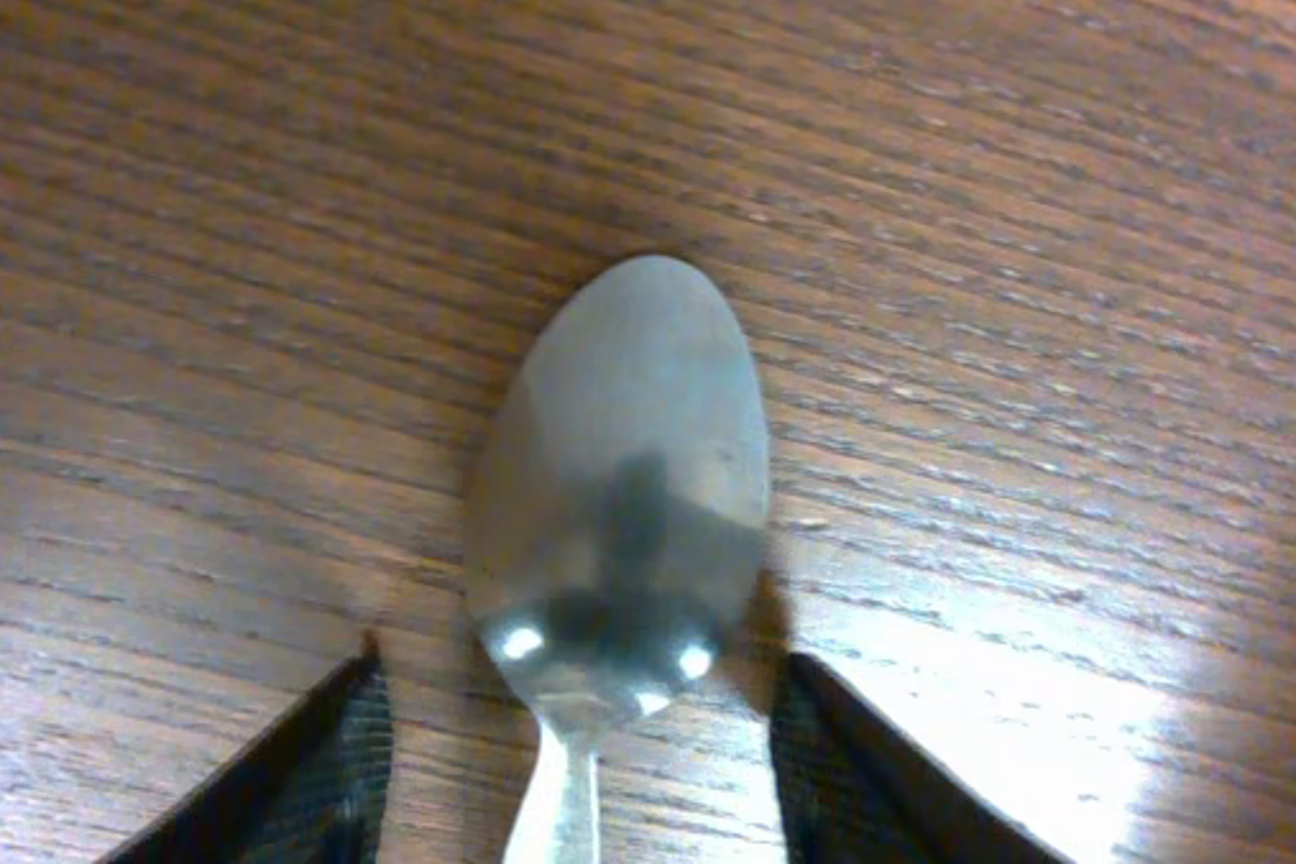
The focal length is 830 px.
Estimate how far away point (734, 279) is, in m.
0.084
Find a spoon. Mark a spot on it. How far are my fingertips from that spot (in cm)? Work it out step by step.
Where the fingertips would meet: pixel (579, 699), depth ≈ 9.5 cm
Spoon: pixel (617, 509), depth ≈ 7.6 cm
Forward = object depth - fingertip depth = 7.6 - 9.5 = -1.9 cm
Right of the fingertips ≈ 0.4 cm
Down from the fingertips ≈ -2.4 cm
Straight-line distance = √(forward² + right² + down²) = √((-1.9)² + 0.4² + (-2.4)²) = 3.1 cm
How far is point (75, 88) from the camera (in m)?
0.077
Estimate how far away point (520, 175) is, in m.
0.081
